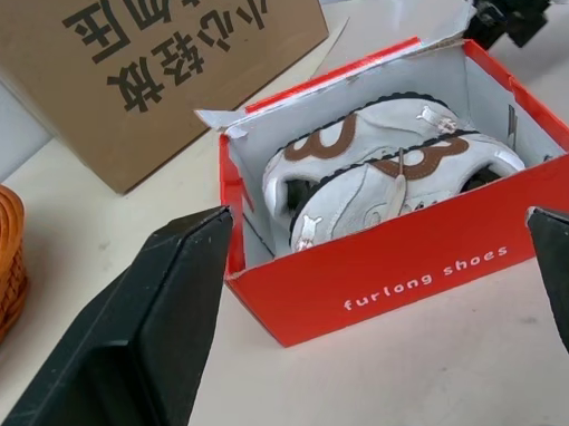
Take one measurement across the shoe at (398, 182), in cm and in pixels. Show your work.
True size ≈ 13.5 cm
Opposite edges: (294, 220), (505, 145)
Size in pixels = √((505 − 294)² + (220 − 145)²) = 224 px
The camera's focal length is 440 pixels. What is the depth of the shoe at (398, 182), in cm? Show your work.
Depth = focal length × true size ÷ size in pixels = 440 × 13.5 ÷ 224 = 26.5 cm
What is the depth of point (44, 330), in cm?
34.6
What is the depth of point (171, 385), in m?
0.07
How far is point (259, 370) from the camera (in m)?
0.26
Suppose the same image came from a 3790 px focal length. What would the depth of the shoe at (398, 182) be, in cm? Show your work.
Depth = focal length × true size ÷ size in pixels = 3790 × 13.5 ÷ 224 = 228.4 cm
